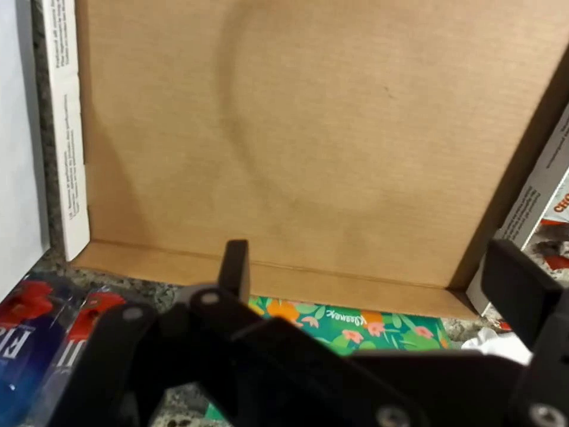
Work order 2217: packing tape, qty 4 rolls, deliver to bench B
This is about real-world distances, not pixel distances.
**Question:** how far apart the spot at pixel (x=527, y=334) and the spot at pixel (x=453, y=93)
**Answer:** Around 26.1cm

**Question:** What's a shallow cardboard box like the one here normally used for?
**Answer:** Holding or packing items

**Question:** Is the spot at pixel (x=363, y=201) in excess of 20cm from the lens?
**Answer:** Yes

**Question:** Could you estimate how far the cardboard tray @ (x=357, y=131) is from the camera?
**Answer:** Around 36.5cm

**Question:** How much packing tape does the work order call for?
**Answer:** 4 rolls

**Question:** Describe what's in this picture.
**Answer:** A wrist view of an empty brown cardboard box on a speckled countertop, with black gripper parts in front and colorful packaging around the edges.

**Question:** Could you estimate how far the spot at pixel (x=453, y=93) is from the camera?
**Answer:** Around 34.9cm

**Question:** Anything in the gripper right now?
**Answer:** No, the jaws are open and don't appear to be holding anything.

